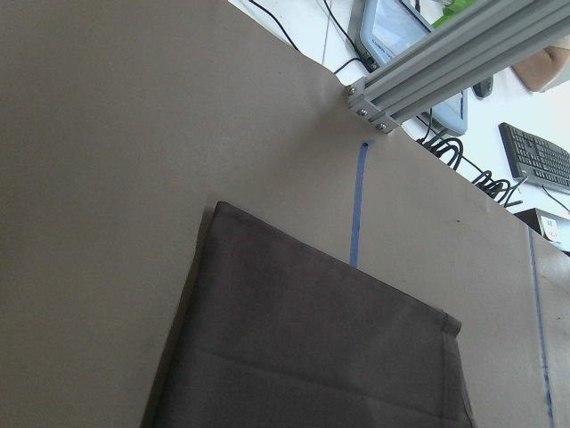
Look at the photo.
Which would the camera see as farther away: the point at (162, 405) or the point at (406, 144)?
The point at (406, 144)
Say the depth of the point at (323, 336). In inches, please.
13.8 inches
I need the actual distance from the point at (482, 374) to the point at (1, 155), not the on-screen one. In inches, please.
20.3 inches
